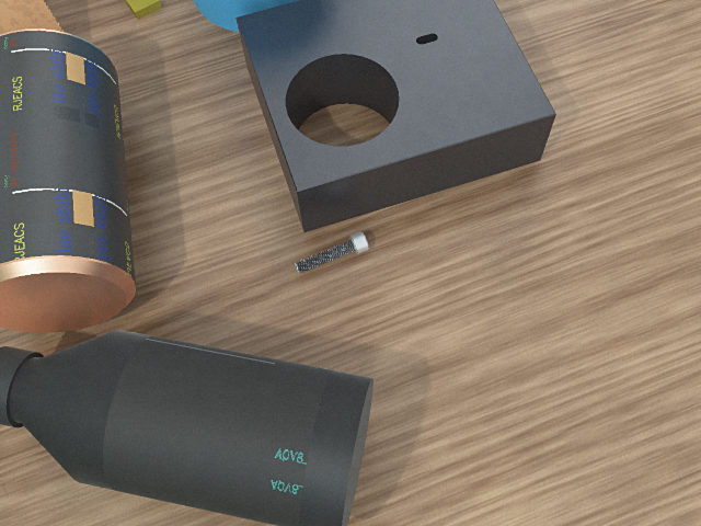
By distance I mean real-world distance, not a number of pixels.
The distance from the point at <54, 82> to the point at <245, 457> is 18.1 cm.
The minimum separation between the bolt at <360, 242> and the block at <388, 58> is 1.1 cm.
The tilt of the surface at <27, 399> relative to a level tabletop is 37°.
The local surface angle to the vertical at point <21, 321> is 0°.
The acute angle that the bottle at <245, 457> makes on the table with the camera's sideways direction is 12°.
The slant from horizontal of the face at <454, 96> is 0°.
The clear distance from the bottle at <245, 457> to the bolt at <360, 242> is 5.4 cm.
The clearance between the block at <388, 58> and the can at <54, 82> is 6.2 cm.
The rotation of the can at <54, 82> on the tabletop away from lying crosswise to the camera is 79°.
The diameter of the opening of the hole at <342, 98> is 5.2 cm.
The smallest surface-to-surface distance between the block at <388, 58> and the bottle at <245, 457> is 7.3 cm.
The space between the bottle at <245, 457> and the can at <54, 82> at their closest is 1.4 cm.
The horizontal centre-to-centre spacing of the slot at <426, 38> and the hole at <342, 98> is 5.2 cm.
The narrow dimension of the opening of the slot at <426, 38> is 0.5 cm.
